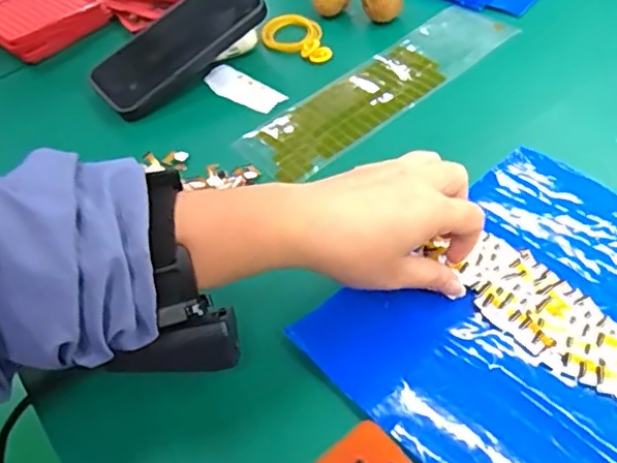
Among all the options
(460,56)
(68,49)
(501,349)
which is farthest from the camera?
(68,49)

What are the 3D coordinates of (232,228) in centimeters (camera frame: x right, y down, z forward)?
(-3.7, -0.1, 30.0)

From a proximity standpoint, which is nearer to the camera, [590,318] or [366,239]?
[366,239]

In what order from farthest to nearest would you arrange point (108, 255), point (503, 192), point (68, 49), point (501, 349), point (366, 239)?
point (68, 49)
point (503, 192)
point (501, 349)
point (366, 239)
point (108, 255)

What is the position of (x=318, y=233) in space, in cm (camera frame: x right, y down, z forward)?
(0.5, 0.1, 30.8)

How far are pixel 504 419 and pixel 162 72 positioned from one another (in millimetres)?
379

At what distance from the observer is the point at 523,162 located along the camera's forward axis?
442 millimetres

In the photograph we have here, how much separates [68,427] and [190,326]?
8.3 cm

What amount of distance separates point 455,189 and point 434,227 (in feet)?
0.13

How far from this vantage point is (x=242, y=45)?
22.12 inches

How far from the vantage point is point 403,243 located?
0.33 metres

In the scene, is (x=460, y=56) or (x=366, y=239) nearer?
(x=366, y=239)

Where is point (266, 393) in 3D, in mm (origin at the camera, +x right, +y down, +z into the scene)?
(-23, 90, 347)

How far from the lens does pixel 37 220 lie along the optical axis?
268mm

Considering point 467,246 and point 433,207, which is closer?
point 433,207

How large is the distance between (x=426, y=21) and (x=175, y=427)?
1.393 ft

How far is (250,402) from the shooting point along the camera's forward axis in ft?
1.13

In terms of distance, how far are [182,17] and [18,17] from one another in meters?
0.20

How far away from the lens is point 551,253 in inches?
15.09

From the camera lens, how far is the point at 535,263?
37.9 cm

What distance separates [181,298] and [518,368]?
0.18 m

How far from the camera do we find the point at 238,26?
1.730 feet

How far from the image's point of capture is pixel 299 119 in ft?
1.69
